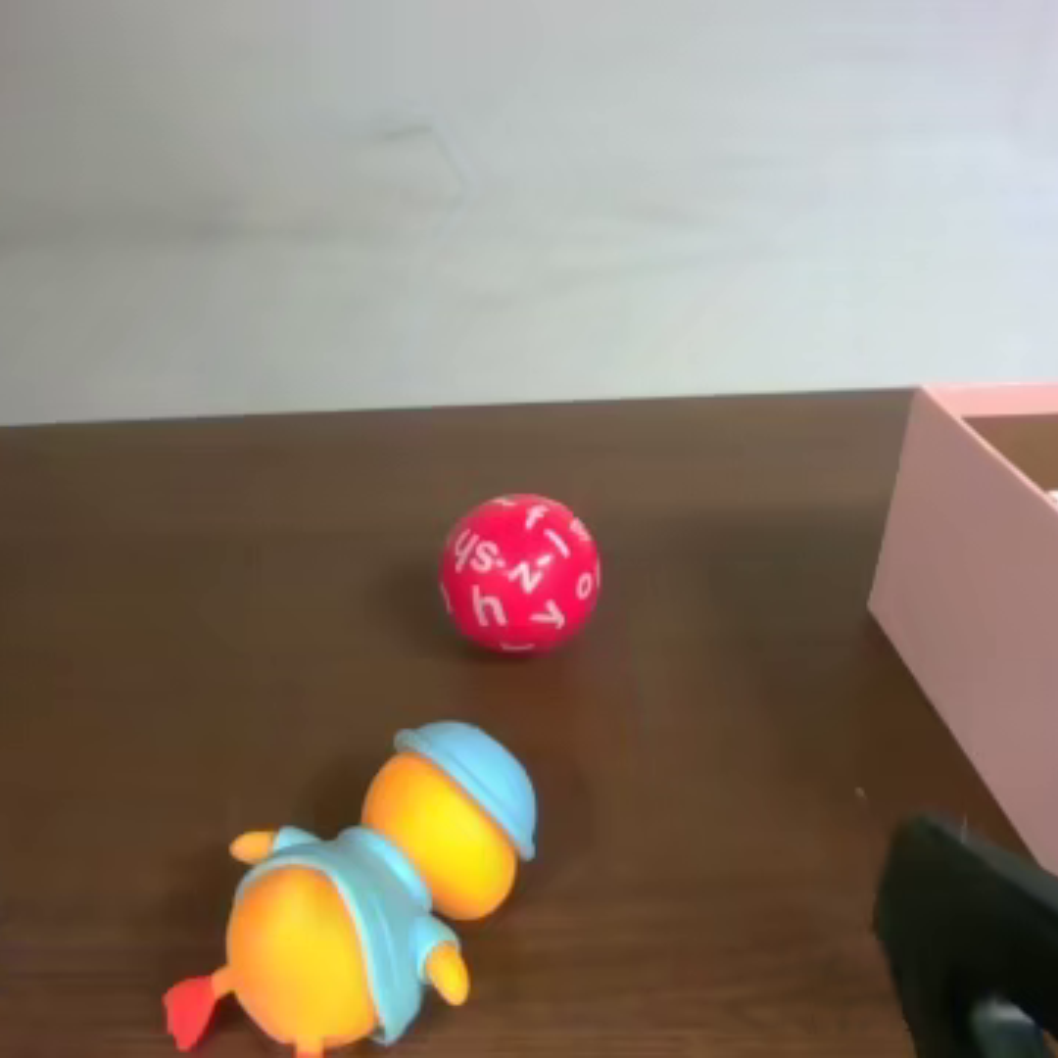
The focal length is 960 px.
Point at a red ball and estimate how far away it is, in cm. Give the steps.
Pixel: (521, 571)
Edges: (442, 573), (598, 573)
Apparent size = 598 - 442 = 156 px
Physical size ≈ 6.2 cm
Distance = focal length · physical size / apparent size = 960 · 6.2 / 156 = 38.2 cm
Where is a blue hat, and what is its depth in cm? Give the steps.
Pixel: (468, 753)
Edges: (425, 726), (534, 821)
Apparent size = √((534 - 425)² + (821 - 726)²) = 145 px
Physical size ≈ 4.3 cm
Distance = focal length · physical size / apparent size = 960 · 4.3 / 145 = 28.5 cm
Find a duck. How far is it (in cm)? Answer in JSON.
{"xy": [336, 936], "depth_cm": 23.8}
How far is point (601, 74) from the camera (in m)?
0.543
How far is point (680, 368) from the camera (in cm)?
62.9
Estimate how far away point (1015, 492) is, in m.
0.301
